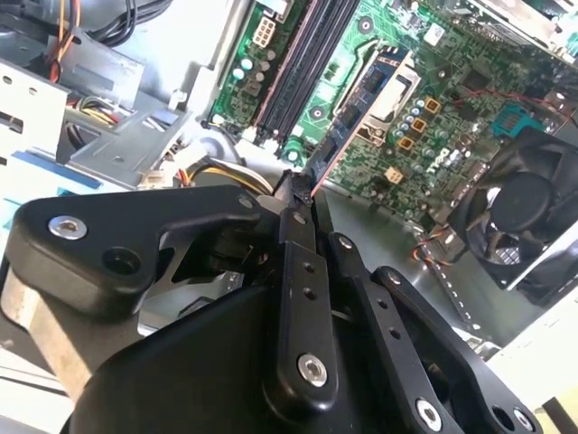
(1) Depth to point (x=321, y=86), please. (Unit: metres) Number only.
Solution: 0.295
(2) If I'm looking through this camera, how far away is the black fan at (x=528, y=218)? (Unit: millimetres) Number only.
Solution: 231
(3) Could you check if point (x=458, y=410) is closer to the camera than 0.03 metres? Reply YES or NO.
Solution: NO
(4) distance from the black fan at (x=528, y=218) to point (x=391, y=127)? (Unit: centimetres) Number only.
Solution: 13.2
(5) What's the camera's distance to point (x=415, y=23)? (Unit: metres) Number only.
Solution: 0.272
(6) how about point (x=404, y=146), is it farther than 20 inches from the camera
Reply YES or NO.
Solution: NO
